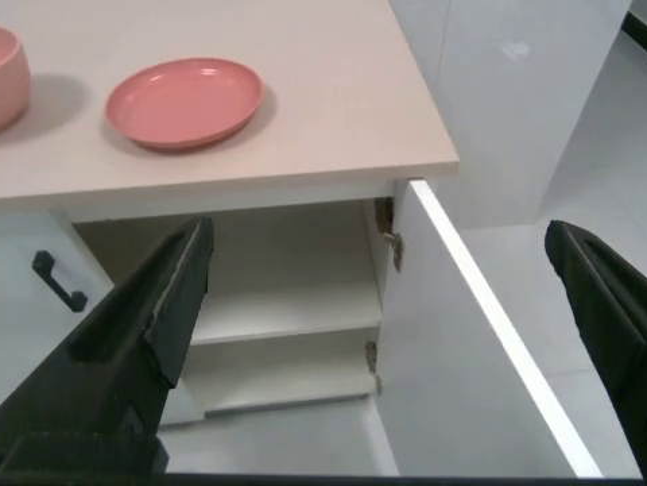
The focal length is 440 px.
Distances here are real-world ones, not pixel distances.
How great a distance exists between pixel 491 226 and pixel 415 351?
1019 millimetres

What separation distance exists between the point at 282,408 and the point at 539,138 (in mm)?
1012

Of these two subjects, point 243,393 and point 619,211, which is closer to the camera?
point 243,393

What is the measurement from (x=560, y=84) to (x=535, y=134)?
15.7cm

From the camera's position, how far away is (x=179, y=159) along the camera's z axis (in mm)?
462

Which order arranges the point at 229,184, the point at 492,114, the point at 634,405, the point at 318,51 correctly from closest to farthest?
the point at 634,405
the point at 229,184
the point at 318,51
the point at 492,114

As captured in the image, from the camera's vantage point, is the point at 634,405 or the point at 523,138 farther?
the point at 523,138

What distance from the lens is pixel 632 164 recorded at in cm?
161.0

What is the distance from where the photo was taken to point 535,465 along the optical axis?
33.0 centimetres

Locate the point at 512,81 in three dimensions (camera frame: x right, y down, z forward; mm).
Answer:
(473, -404, 1078)

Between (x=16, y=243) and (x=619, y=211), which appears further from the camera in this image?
(x=619, y=211)

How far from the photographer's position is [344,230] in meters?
0.88

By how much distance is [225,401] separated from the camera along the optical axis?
970 millimetres

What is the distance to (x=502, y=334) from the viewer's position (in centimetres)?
35.6

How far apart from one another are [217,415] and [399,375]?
1.745ft

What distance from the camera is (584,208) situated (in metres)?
1.49

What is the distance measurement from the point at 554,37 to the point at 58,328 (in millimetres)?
1149

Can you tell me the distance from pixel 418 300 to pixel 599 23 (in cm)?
89.2

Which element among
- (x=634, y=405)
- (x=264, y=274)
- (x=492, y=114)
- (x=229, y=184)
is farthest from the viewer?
(x=492, y=114)

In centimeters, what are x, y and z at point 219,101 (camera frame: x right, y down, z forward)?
(-12.3, -16.7, 53.0)

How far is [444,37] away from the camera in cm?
97.0

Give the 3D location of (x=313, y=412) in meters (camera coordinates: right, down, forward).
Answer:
(-0.023, 0.395, 1.040)

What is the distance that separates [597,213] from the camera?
1.47 meters
